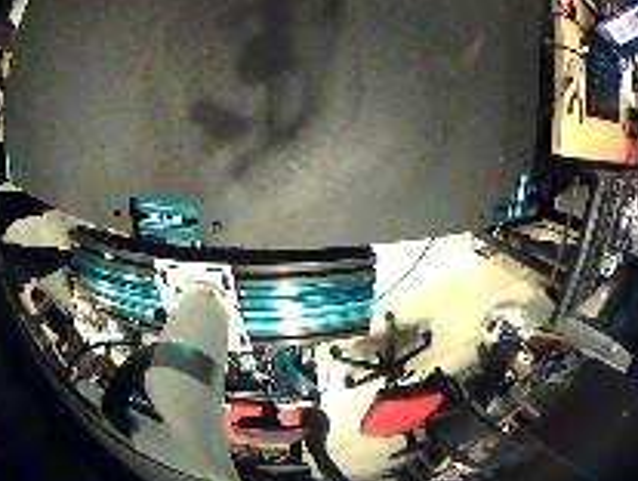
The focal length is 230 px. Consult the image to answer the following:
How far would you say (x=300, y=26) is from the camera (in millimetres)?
180

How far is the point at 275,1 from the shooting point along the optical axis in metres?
0.164

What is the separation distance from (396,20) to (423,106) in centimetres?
11.6

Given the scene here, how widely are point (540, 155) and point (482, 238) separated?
600 millimetres

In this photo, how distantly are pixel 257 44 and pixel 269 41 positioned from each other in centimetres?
1.4

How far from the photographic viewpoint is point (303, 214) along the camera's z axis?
0.278 m

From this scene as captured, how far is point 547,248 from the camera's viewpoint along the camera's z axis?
92.0cm

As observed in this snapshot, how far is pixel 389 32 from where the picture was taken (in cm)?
18.3

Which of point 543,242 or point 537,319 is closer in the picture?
point 543,242

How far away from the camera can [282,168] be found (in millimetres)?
251

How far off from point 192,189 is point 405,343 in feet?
5.935

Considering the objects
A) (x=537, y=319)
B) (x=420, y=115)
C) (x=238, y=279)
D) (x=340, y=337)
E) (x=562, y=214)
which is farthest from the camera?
(x=537, y=319)

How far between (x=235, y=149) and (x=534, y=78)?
486mm

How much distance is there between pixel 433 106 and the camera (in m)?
0.232

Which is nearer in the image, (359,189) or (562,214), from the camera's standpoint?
(359,189)

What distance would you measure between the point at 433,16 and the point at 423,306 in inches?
66.35

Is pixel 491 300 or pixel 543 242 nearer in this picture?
pixel 543 242

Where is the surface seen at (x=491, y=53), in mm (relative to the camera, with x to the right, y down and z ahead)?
(245, -251, 196)

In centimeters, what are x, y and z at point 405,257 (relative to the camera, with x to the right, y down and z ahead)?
(48.0, 11.8, 133.5)

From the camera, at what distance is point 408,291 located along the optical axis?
1.496m

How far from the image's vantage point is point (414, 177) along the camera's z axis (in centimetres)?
27.2

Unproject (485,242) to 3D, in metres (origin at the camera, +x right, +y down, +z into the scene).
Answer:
(0.752, 0.068, 0.948)

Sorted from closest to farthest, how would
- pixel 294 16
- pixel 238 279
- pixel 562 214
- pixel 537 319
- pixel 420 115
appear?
pixel 294 16 → pixel 420 115 → pixel 238 279 → pixel 562 214 → pixel 537 319
